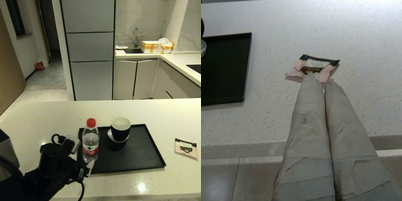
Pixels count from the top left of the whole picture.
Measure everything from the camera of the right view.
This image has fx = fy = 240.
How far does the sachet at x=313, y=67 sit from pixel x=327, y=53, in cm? 6.3
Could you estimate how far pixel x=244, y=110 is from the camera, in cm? 42.1
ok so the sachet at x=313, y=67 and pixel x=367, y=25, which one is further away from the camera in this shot pixel x=367, y=25
